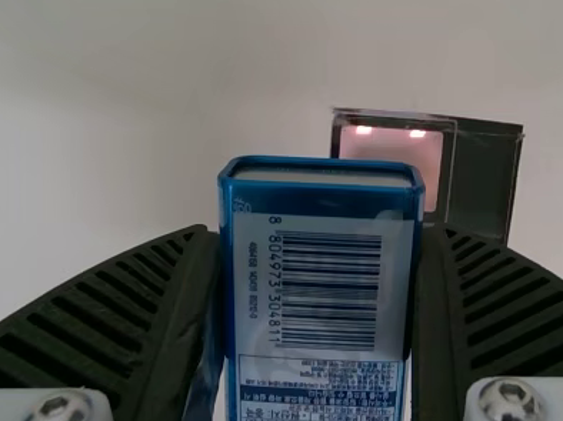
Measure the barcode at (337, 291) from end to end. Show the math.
Physical size ≈ 2.0 cm
Opposite edges: (280, 289), (377, 293)
Apparent size = √((377 - 280)² + (293 - 289)²) = 97 px
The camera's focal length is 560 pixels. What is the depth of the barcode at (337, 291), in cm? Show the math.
Distance = focal length × physical size / apparent size = 560 × 2.0 / 97 = 11.5 cm
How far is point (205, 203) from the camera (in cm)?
19.1
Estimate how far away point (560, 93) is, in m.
0.20
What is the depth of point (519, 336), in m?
0.09
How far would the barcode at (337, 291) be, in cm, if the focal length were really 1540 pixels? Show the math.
Distance = focal length × physical size / apparent size = 1540 × 2.0 / 97 = 31.8 cm
